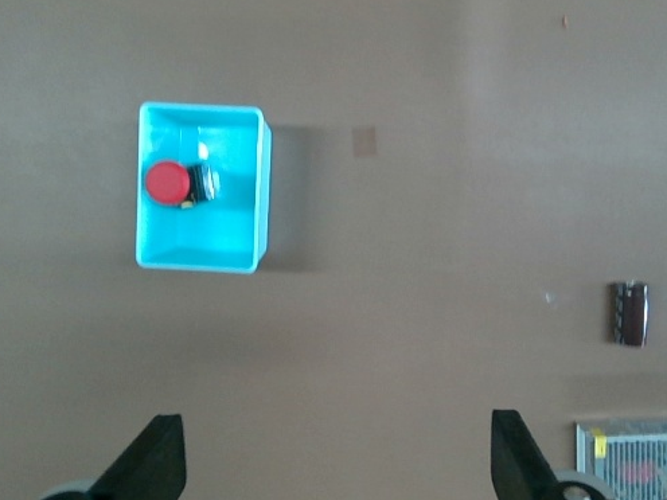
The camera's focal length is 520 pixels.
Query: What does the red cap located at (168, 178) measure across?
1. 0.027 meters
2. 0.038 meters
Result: 2.
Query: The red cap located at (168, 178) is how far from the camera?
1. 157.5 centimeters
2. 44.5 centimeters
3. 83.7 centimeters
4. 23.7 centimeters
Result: 2.
